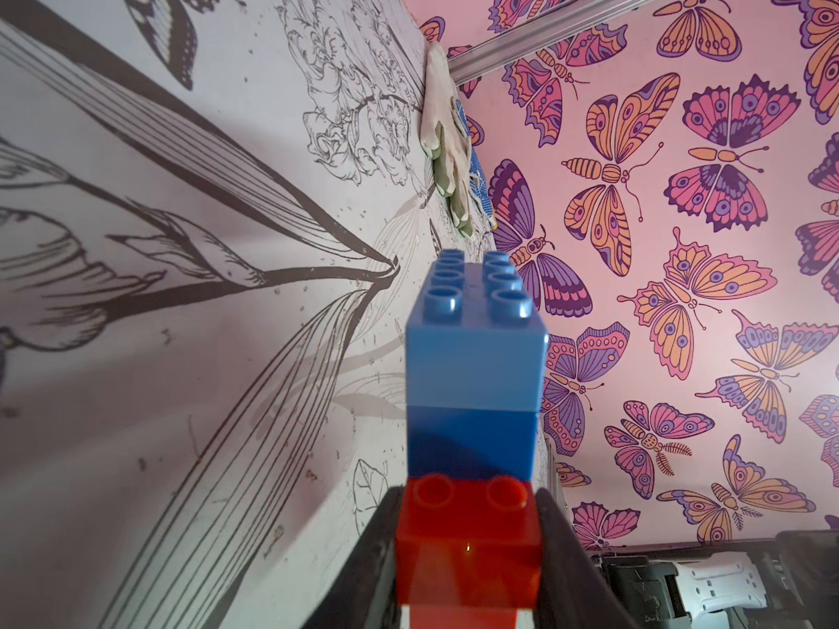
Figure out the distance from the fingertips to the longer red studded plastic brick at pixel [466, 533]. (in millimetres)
22 millimetres

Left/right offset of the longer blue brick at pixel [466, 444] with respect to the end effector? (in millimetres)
left 1 millimetre

